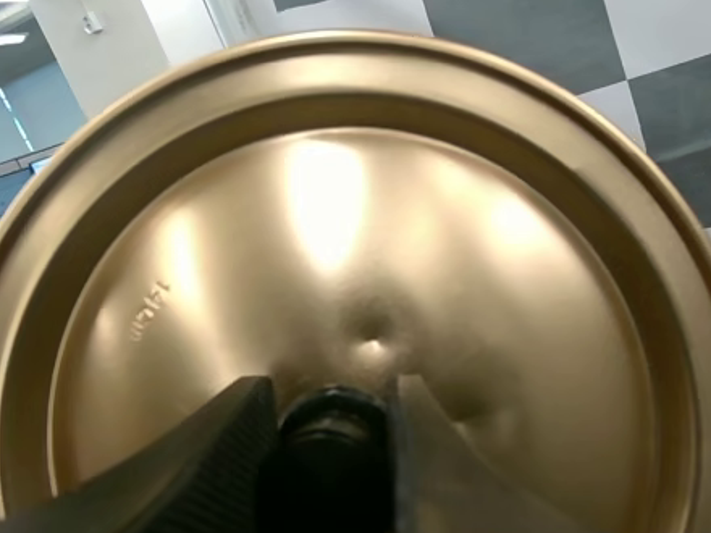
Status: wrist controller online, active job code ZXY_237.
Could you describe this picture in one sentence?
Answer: A shiny gold-coloured round metal lid fills most of the view, with a dark gripper and a black knob at the bottom and a grey-and-white checkered surface behind it.
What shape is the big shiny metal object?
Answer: Round, like a disc
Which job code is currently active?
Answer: ZXY_237
the gold lid at x=357, y=228 further than 70 millimeters from cam
Return a boolean.
Answer: True
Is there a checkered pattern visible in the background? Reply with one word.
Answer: Yes
